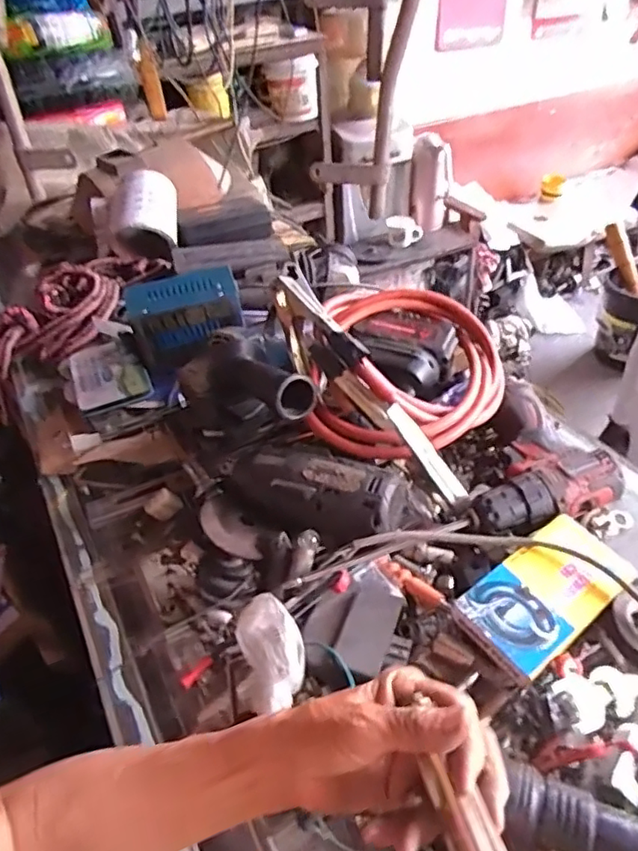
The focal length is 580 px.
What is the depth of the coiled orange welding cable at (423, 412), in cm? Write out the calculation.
Edge pixels: (313, 410), (498, 408)
Real size: about 18.7 cm
Apparent size = sqrt((498 - 313)^2 + (410 - 408)^2) = 185 px
Distance from the camera = focal length * real size / apparent size = 580 * 18.7 / 185 = 58.6 cm
